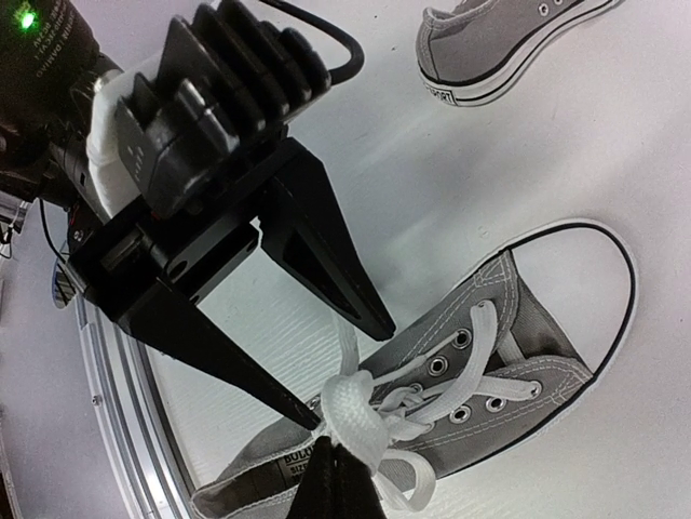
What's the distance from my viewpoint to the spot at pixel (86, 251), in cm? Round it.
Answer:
About 10 centimetres.
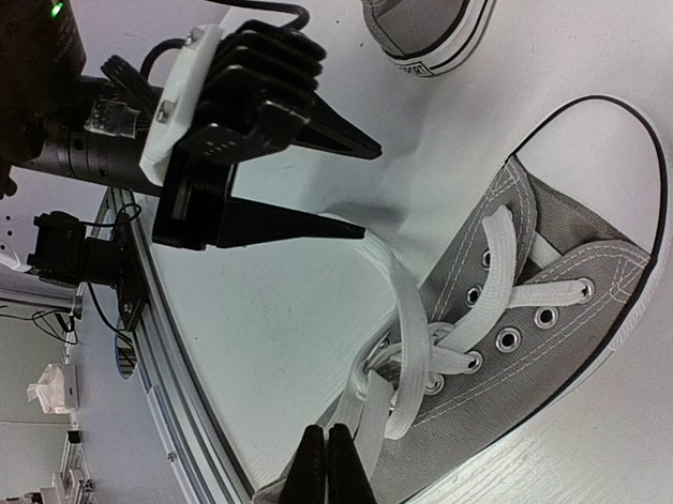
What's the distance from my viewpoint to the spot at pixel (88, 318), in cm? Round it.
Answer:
About 59 centimetres.
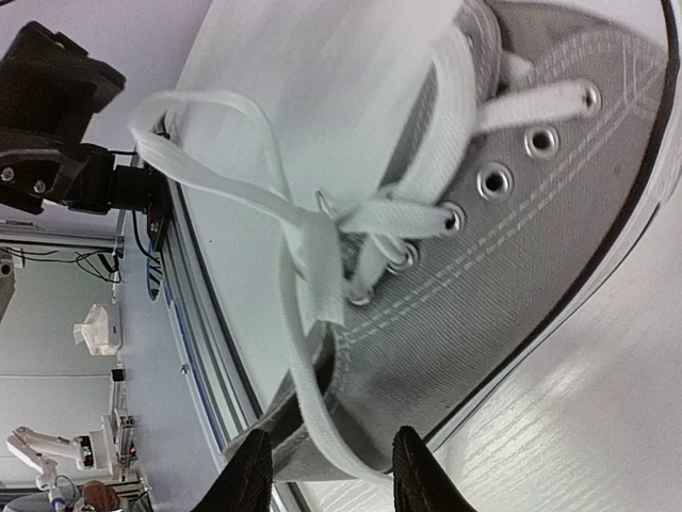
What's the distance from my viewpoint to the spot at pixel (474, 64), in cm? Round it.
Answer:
About 8 centimetres.
